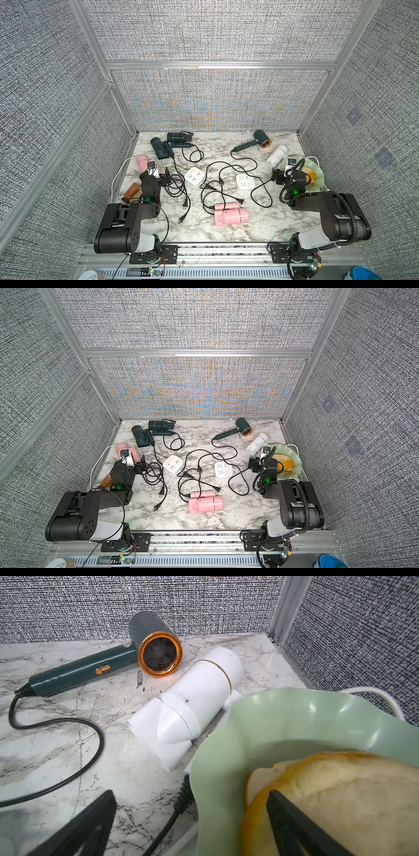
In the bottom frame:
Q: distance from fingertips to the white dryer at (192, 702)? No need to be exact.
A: 9 cm
